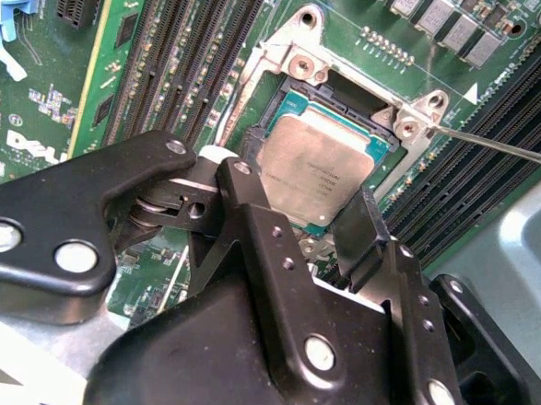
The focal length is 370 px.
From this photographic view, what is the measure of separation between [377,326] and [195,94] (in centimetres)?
10.0

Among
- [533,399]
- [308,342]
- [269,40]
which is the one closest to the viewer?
[308,342]

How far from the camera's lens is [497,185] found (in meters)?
0.151

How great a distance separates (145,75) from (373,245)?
0.099 m

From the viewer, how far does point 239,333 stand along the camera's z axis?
6.5 centimetres

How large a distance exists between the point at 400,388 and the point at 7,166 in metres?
0.173

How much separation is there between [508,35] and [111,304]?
22.7 cm

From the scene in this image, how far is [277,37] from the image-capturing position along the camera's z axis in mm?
123

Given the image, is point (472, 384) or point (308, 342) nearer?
point (308, 342)

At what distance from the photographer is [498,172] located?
147mm

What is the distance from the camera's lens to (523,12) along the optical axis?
0.380 ft

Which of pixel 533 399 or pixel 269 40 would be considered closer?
pixel 533 399

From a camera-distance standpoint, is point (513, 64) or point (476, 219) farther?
point (476, 219)

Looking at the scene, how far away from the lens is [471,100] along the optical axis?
0.439 ft

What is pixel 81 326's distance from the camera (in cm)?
6.2

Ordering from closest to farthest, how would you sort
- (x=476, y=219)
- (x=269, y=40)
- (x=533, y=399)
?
(x=533, y=399), (x=269, y=40), (x=476, y=219)

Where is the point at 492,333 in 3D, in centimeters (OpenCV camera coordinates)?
(6.3, 3.7, 10.1)

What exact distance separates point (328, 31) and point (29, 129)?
0.123 meters

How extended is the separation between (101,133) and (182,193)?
0.055 metres

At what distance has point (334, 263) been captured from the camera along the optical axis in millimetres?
184

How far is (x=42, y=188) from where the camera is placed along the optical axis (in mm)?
71

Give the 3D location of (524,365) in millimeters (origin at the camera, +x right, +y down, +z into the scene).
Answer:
(67, 43, 94)

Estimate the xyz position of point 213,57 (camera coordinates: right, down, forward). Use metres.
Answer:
(-0.020, -0.051, 0.127)
